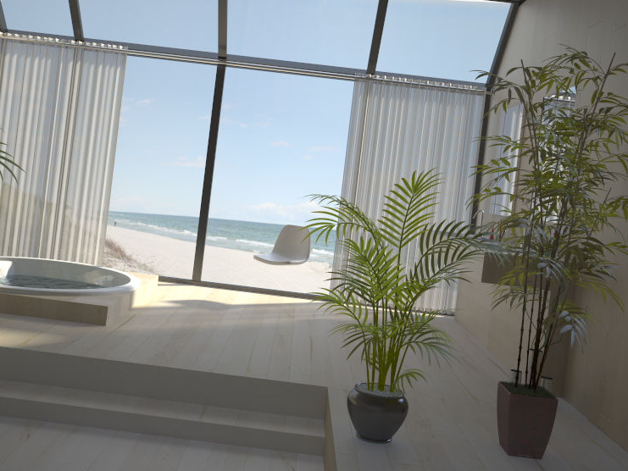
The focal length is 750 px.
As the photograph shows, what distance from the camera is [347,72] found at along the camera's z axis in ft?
22.4

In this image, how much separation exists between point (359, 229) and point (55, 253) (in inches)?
110

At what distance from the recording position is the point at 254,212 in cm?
1717

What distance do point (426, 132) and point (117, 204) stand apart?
11.1 m

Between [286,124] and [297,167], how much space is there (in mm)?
1009

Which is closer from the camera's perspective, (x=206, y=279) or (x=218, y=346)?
(x=218, y=346)

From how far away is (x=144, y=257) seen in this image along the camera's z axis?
1680cm

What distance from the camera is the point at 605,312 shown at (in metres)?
3.91

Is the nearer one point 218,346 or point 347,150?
point 218,346

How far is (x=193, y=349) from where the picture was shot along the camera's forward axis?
443 centimetres

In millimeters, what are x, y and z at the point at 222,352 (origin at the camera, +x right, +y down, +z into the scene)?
(-538, 685, 4438)

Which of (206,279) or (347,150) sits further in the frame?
(206,279)

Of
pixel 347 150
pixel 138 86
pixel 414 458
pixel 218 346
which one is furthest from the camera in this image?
pixel 138 86

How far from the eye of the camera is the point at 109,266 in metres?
16.6

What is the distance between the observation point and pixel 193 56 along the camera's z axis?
6.78 m

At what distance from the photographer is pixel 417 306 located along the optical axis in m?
6.89

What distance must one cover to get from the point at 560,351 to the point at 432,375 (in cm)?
74

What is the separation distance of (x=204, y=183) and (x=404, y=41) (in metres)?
11.1

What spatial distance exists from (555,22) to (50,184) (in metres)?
4.50

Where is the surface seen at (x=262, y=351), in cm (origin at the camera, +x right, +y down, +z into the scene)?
(-32, 70, 461)

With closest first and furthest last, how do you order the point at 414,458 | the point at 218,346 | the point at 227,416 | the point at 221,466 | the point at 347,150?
the point at 414,458 < the point at 221,466 < the point at 227,416 < the point at 218,346 < the point at 347,150

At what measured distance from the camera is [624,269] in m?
3.74

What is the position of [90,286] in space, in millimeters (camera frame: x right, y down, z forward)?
(-1804, 412, 6027)
